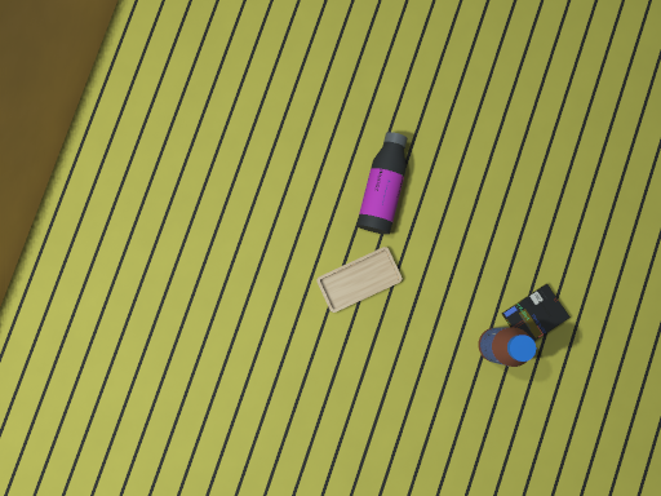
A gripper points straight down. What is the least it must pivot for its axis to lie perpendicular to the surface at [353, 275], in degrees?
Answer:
roughly 1 degree
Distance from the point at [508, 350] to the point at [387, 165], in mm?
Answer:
roughly 283 millimeters
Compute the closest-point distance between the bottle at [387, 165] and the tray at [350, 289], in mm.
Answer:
roughly 17 millimeters
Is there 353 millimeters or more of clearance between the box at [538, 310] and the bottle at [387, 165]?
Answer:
no
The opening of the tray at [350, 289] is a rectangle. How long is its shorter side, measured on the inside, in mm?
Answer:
roughly 44 millimeters
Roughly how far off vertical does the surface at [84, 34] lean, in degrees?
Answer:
roughly 0 degrees
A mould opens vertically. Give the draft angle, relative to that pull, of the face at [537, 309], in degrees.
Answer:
roughly 90 degrees
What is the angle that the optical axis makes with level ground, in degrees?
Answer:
roughly 84 degrees
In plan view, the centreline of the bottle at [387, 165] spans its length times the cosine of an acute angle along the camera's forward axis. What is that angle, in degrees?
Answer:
roughly 14 degrees
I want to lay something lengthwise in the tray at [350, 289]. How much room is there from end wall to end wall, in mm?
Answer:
roughly 96 millimeters
